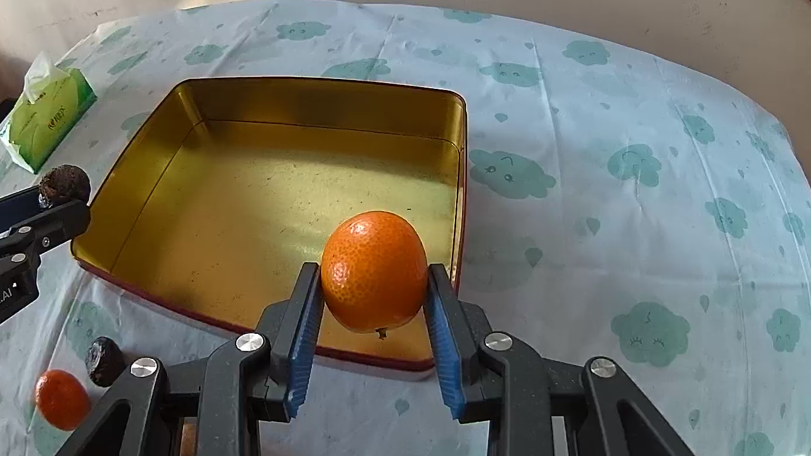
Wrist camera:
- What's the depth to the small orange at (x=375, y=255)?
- Around 4.0 in
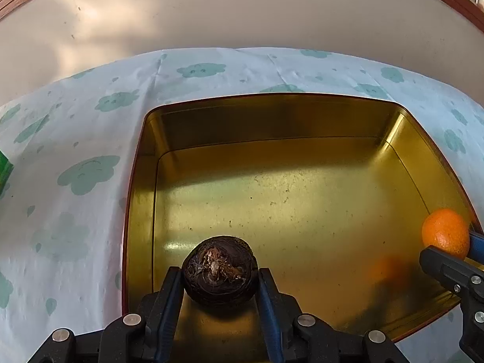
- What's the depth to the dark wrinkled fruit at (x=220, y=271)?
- Around 4.1 in
